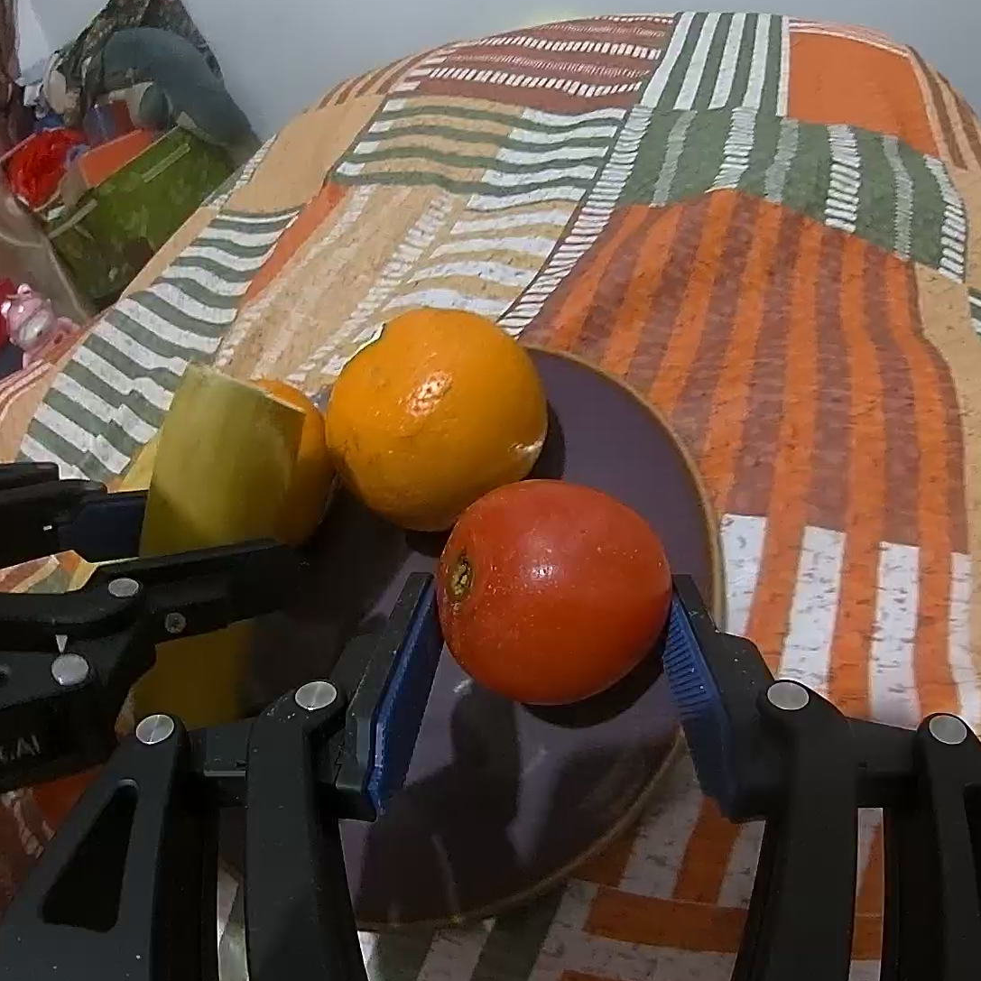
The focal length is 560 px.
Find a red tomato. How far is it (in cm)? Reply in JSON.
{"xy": [554, 583], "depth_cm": 9.1}
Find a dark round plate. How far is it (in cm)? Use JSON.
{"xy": [509, 795], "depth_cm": 11.2}
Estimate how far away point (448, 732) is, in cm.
13.1
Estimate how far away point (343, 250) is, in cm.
29.8
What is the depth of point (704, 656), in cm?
8.7
